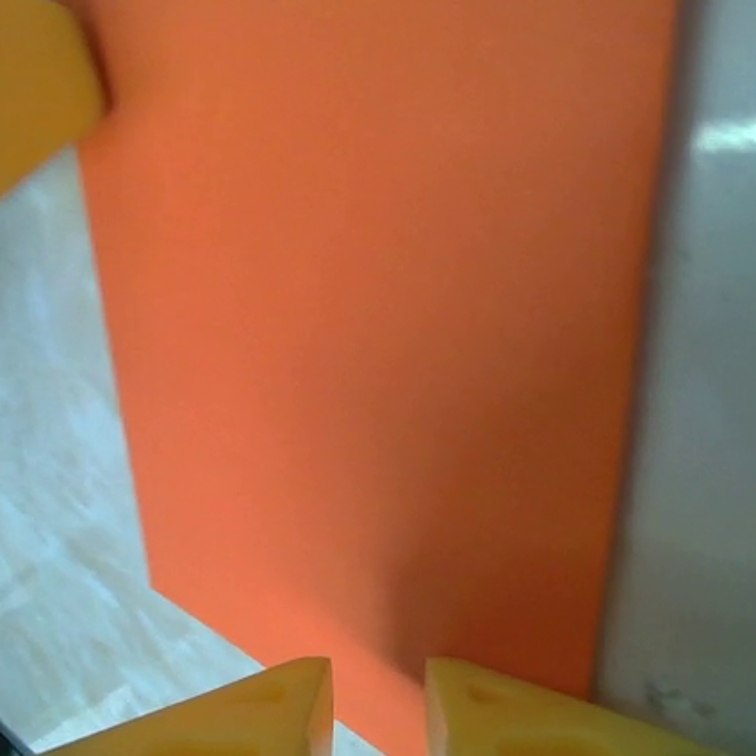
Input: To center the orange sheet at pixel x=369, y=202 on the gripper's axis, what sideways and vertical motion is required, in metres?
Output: left 0.001 m, then up 0.061 m
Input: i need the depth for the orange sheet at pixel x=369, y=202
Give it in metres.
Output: 0.077 m
